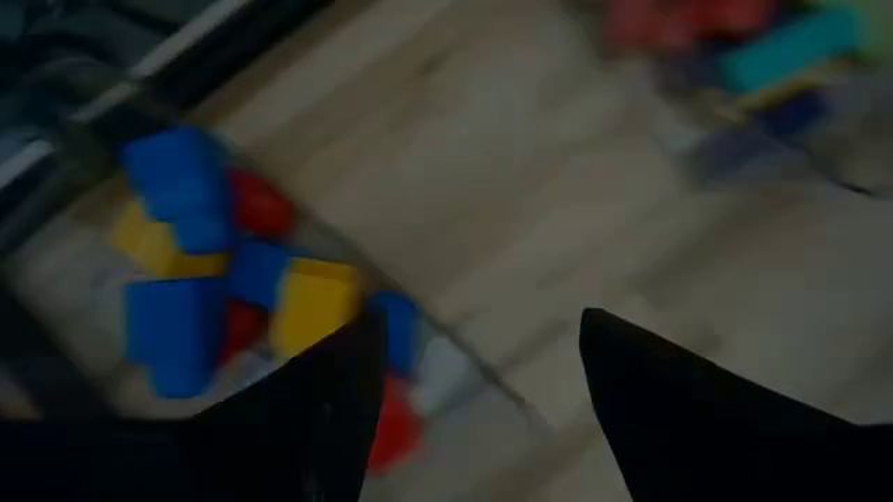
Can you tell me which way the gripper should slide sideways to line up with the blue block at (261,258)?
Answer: Left
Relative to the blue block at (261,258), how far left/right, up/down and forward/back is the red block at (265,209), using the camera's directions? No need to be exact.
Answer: 0 cm to the right, 3 cm up, 0 cm forward
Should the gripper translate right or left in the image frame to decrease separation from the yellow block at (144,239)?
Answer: Left
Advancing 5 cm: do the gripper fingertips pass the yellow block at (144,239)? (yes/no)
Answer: No
